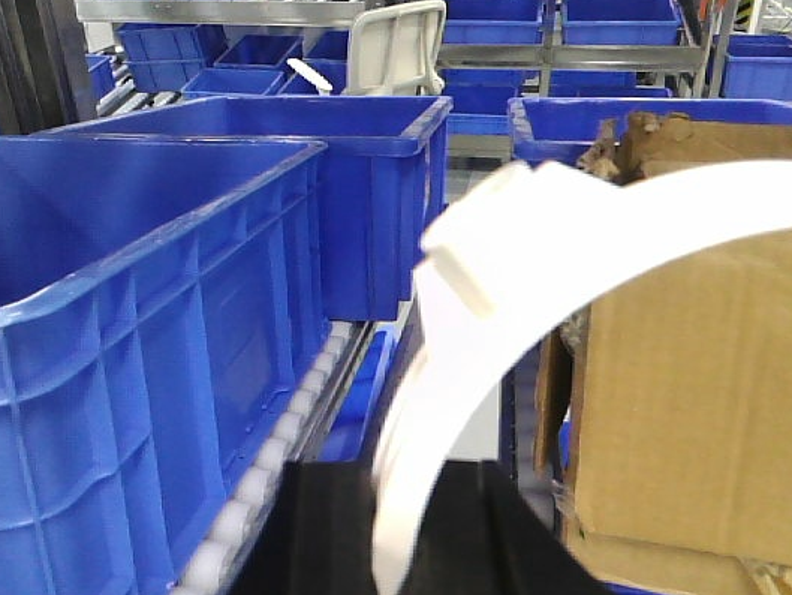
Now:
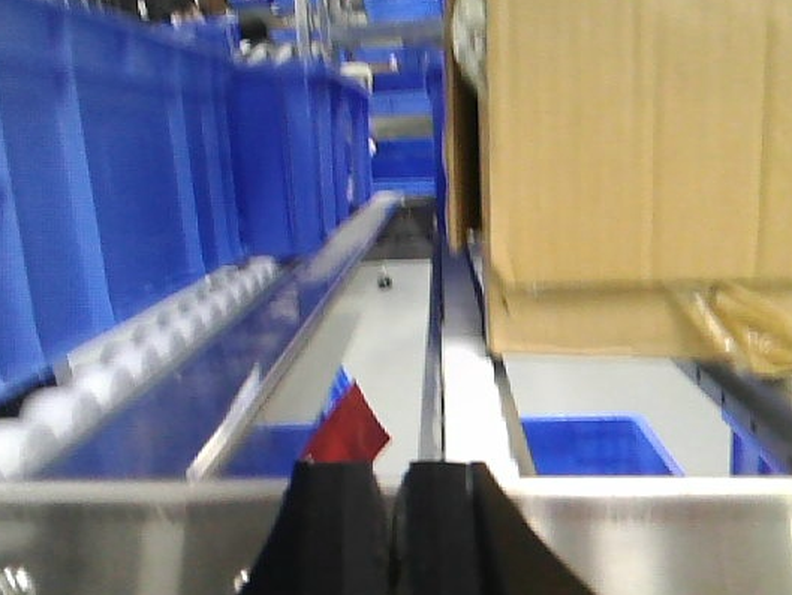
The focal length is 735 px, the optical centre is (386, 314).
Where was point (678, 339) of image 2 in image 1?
out of view
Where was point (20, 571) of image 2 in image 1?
out of view
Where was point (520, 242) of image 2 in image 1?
[604, 499]
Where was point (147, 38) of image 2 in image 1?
[260, 189]
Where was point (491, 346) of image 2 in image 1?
hidden
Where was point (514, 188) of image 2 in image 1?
[604, 454]
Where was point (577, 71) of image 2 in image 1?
[678, 366]
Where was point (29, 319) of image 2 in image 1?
[159, 538]
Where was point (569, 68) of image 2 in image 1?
[671, 362]
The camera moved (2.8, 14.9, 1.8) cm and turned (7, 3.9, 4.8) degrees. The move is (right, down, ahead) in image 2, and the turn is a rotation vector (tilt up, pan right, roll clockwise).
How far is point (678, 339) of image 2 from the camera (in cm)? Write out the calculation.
In image 1: out of view, so can't triangulate
Depth ≈ 32.3 cm
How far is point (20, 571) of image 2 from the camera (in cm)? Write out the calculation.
In image 1: out of view, so can't triangulate
Depth ≈ 20.0 cm
